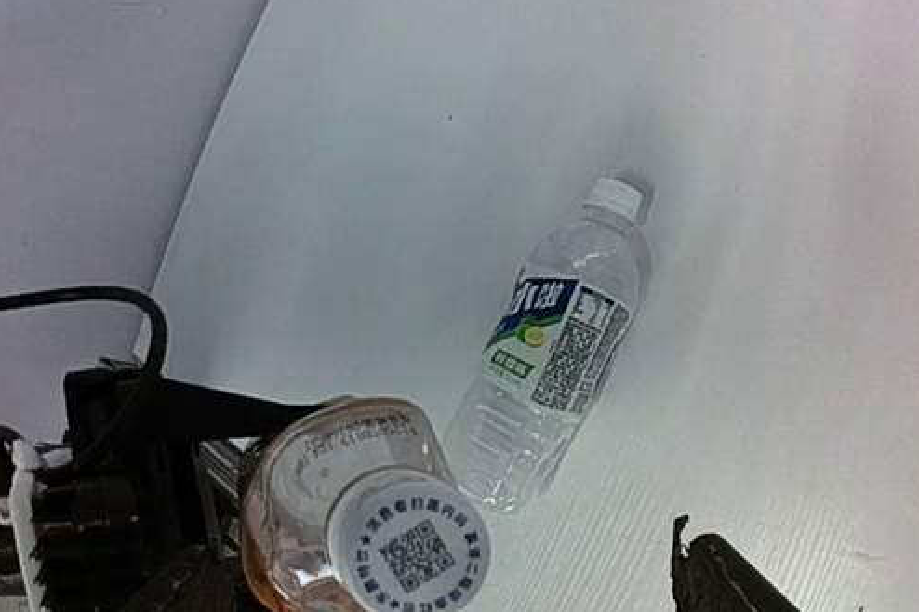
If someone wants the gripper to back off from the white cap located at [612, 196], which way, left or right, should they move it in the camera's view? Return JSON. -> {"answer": "left"}
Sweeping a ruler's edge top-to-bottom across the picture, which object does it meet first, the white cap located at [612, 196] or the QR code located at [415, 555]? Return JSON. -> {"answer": "the white cap"}
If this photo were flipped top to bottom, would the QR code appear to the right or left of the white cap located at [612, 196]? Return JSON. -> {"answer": "left"}
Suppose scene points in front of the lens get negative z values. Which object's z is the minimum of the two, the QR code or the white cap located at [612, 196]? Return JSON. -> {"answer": "the white cap"}
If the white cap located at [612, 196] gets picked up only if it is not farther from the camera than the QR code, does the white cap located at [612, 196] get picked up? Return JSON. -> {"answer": "no"}
